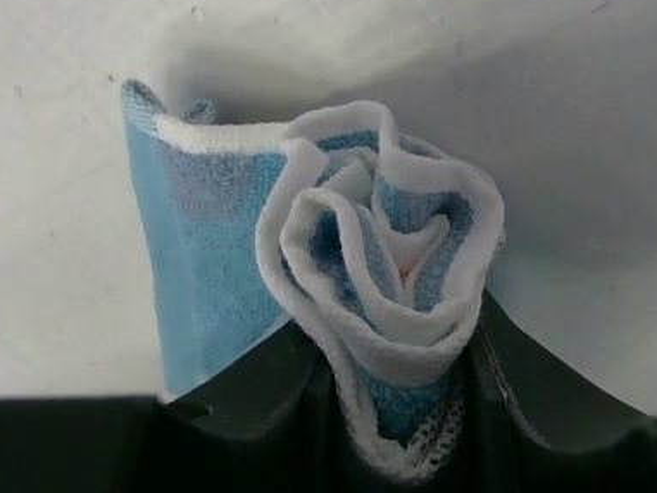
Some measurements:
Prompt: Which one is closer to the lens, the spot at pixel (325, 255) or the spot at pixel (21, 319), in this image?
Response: the spot at pixel (325, 255)

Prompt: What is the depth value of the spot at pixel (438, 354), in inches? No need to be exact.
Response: 4 in

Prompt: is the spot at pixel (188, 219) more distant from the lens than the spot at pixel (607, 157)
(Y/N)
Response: Y

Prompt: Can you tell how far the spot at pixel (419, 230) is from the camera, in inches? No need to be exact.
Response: 5 in

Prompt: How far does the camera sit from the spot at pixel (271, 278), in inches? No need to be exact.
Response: 5 in

